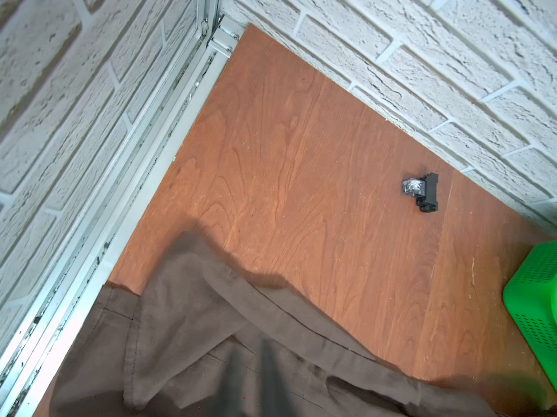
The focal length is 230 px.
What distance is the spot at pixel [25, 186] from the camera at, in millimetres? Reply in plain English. The distance from the camera to the spot at pixel [25, 186] is 199 millimetres.
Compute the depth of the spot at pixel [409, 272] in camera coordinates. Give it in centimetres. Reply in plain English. The range from the camera to the spot at pixel [409, 272] is 46.7 centimetres.
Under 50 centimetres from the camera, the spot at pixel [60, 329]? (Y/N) Y
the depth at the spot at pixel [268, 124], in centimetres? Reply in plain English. The depth of the spot at pixel [268, 124] is 40.5 centimetres.
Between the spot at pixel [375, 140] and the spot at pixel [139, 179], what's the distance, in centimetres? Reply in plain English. The segment joining the spot at pixel [375, 140] and the spot at pixel [139, 179] has a length of 43.5 centimetres.
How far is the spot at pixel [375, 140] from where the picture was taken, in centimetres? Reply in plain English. Along the camera's viewing axis, the spot at pixel [375, 140] is 48.6 centimetres out.
